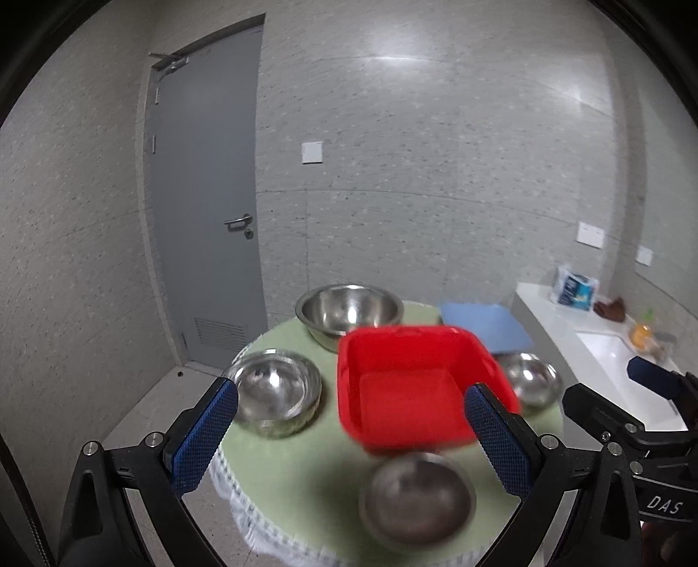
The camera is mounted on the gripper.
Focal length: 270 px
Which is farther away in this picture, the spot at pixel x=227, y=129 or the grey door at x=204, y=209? the grey door at x=204, y=209
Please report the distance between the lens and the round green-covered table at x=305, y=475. 33.5 centimeters
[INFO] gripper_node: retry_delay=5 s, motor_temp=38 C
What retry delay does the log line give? The retry delay is 5 s.
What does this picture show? A gripper's view of a table holding several containers in a room with grey walls.
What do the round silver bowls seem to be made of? They seem to be made of shiny metal, such as stainless steel.
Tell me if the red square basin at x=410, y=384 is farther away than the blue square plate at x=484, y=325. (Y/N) N
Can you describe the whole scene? A round table with a green cover and white lacy edging holds a red basin, shiny metal bowls and a flat blue item. Behind it are grey walls and a closed grey door, with a white counter and sink on the right. Black gripper parts with blue pads reach in from the bottom of the view.
